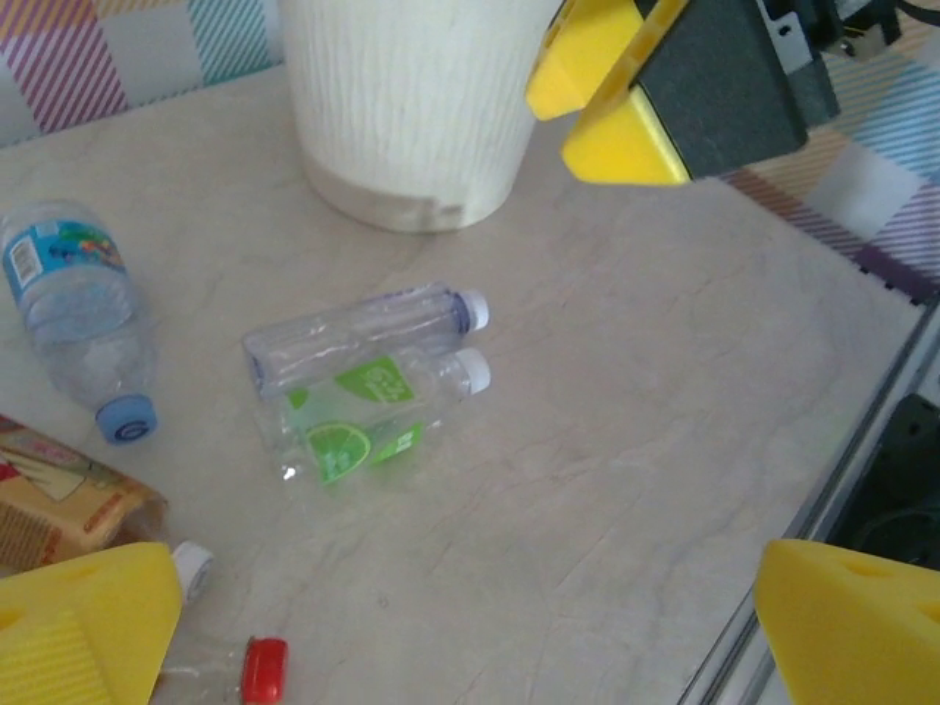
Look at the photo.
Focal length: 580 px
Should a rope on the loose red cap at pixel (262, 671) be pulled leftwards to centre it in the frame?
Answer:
no
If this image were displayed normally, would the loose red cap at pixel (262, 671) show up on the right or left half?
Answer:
left
